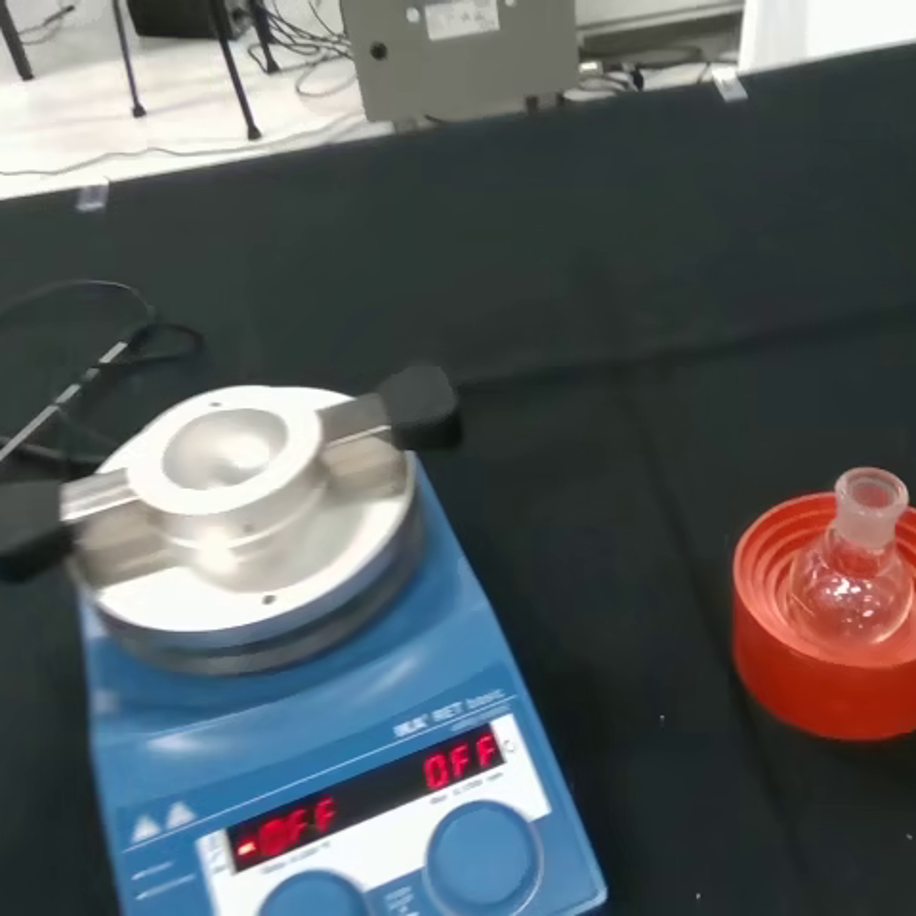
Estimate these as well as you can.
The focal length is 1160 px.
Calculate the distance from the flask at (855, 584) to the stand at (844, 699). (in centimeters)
It comes to 4.5 cm.

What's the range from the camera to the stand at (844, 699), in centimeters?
That's 45.9 cm.

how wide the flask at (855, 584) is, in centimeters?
Best guess: 4.3 cm.

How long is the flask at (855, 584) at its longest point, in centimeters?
Around 7.1 cm long.

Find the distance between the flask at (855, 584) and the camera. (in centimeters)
46.4 cm, roughly.

